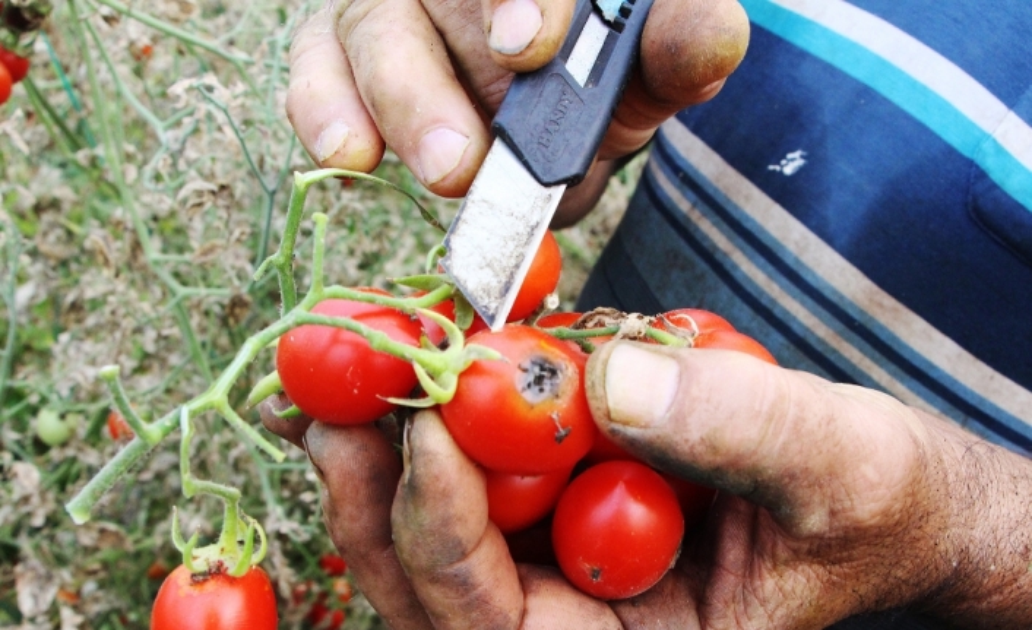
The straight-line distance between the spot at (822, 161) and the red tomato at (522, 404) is 166 millimeters.
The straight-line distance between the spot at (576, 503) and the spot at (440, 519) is 37 millimeters.
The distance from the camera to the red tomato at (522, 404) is 280 millimeters.
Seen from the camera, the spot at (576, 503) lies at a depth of 307 millimeters.
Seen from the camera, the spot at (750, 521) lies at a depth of 325 millimeters.
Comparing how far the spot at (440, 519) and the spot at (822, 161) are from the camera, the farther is the spot at (822, 161).
